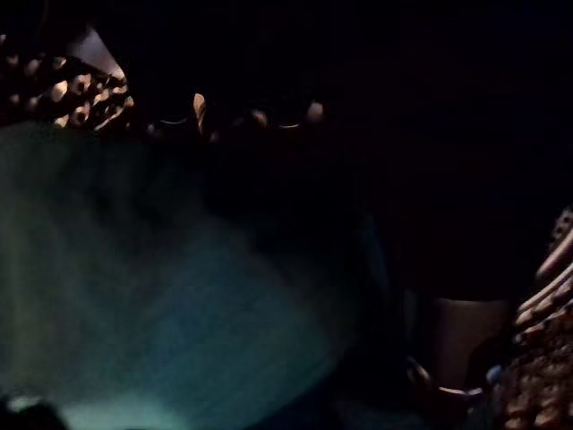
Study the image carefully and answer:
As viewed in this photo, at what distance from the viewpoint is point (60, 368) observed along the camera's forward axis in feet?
0.254

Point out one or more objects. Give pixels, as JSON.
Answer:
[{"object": "teal cloth", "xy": [162, 296]}]

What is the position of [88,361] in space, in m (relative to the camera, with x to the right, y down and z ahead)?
(-0.059, 0.039, 0.078)

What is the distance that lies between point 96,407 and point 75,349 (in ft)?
0.056

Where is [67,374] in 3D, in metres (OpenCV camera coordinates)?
(-0.064, 0.043, 0.077)

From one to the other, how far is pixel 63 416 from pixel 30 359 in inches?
0.73

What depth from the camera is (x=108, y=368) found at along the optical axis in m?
0.077

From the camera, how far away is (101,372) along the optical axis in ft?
0.252

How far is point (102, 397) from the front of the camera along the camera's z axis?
0.248ft

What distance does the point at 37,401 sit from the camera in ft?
0.249

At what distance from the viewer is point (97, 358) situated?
0.078 m

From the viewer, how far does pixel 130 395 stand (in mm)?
75

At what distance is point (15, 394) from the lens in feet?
0.249
